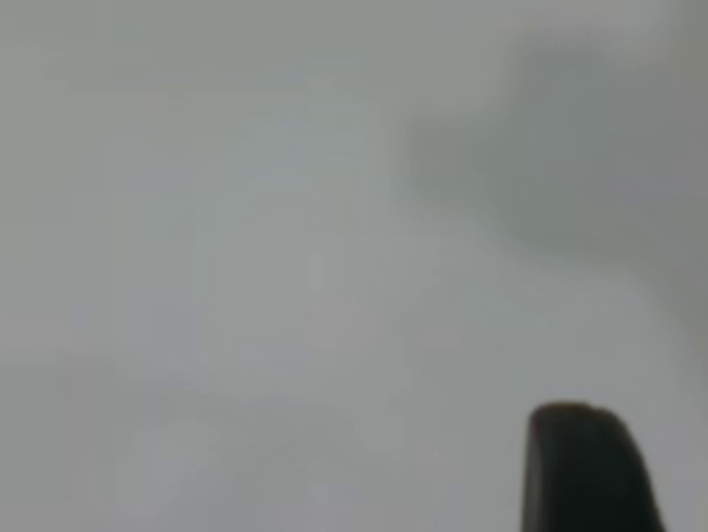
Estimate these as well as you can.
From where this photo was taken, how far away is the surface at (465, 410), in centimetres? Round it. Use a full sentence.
Along the camera's viewing axis, the surface at (465, 410) is 40 centimeters out.
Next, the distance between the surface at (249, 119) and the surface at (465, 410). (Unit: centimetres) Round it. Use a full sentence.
A straight line from the surface at (249, 119) to the surface at (465, 410) would be 10 centimeters long.
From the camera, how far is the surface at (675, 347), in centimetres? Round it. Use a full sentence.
The range from the camera to the surface at (675, 347) is 38 centimeters.
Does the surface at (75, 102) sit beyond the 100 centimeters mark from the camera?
No
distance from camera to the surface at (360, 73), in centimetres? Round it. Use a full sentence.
The photo places the surface at (360, 73) at a depth of 38 centimeters.
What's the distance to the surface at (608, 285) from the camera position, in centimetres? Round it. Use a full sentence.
The distance from the camera to the surface at (608, 285) is 38 centimeters.
